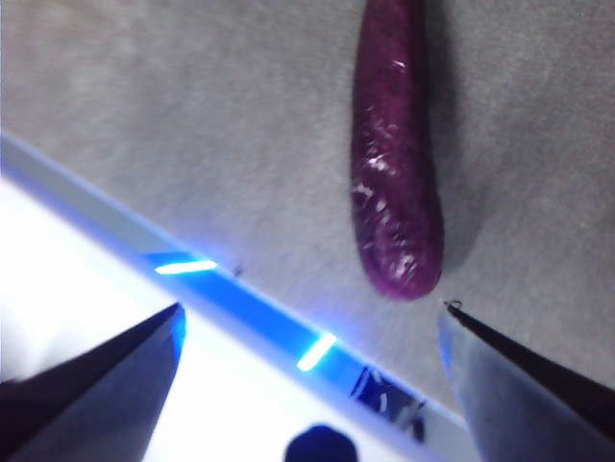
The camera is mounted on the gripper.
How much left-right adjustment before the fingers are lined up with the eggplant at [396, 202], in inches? right by 1.3 in
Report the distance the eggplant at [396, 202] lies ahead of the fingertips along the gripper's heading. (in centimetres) 7.0 cm
